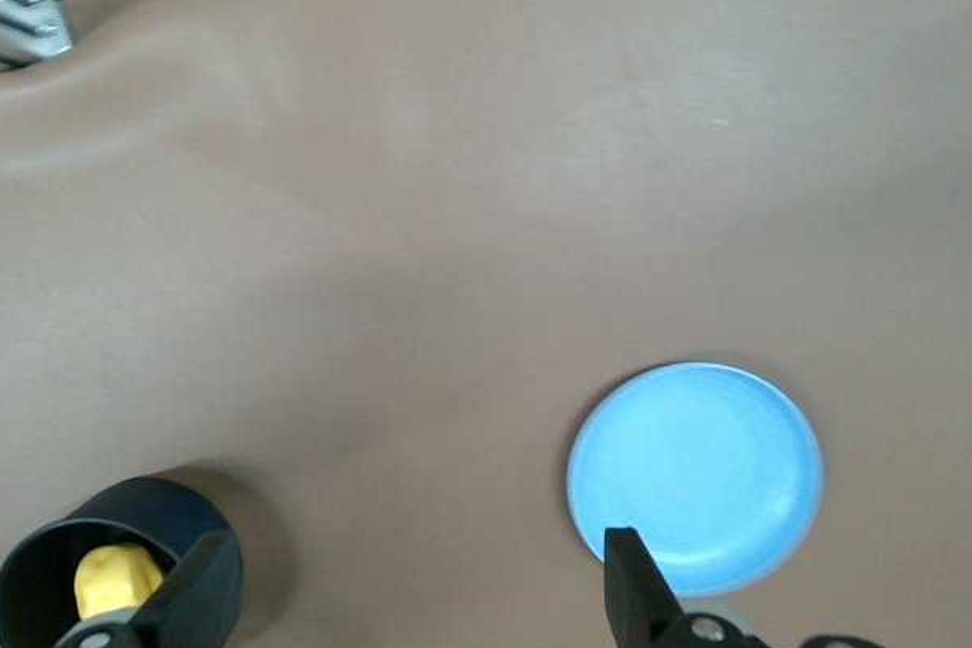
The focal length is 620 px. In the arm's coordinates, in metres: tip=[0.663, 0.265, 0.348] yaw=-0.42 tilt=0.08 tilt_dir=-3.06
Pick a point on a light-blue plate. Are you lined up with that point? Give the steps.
Light-blue plate: at (700, 457)
Going straight down, the gripper lands at: (476, 318)
Error right in the picture: about 0.183 m
Error up in the picture: about -0.116 m
Picture right, in the arm's axes = (cos(yaw), sin(yaw)) = (cos(-0.42), sin(-0.42)) = (0.913, -0.408)
Picture up, in the arm's axes = (-sin(yaw), cos(yaw)) = (0.408, 0.913)
Move = error right * picture right + error up * picture up = 0.183 * (0.913, -0.408) + (-0.116) * (0.408, 0.913) = (0.120, -0.181) m
Goal = tip + move = (0.663, 0.265) + (0.120, -0.181) = (0.783, 0.084) m
Distance to move = sqrt(0.120^2 + (-0.181)^2) = 0.217 m
Lined up (within 0.02 m)? 0.217 >= 0.02, so no
